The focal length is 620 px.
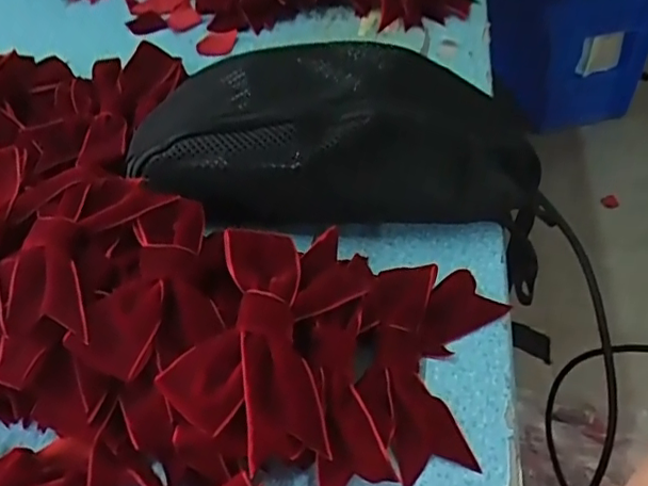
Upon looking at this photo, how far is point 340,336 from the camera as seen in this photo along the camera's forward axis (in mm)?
332

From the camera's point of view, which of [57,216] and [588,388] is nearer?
[57,216]

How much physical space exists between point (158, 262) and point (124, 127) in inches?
7.67

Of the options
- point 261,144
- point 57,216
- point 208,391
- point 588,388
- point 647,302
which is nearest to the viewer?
point 208,391

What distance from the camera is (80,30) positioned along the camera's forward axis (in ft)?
2.046

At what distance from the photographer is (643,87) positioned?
1.336 m

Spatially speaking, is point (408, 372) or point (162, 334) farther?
point (408, 372)

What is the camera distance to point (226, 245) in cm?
33.8

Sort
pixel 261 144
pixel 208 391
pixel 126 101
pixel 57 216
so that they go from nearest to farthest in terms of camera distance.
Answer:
pixel 208 391, pixel 57 216, pixel 261 144, pixel 126 101

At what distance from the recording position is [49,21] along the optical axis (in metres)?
0.615

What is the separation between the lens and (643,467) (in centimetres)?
29.1

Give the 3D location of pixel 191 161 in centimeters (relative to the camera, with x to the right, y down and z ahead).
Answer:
(-8.5, -5.2, 39.5)

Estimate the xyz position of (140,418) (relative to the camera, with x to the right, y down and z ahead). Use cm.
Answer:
(-9.0, 8.6, 30.1)

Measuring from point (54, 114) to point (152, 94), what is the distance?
0.085 metres

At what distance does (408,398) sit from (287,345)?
0.080 meters

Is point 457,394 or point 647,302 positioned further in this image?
point 647,302

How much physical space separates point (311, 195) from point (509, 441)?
187 millimetres

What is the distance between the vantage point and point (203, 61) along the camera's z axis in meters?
0.571

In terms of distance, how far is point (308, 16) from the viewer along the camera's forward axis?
603 millimetres

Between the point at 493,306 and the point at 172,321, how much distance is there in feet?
0.626

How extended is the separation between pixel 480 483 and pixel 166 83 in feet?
1.216

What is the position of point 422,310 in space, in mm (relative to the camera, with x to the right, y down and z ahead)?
(58, 40, 365)

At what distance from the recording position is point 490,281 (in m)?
0.393
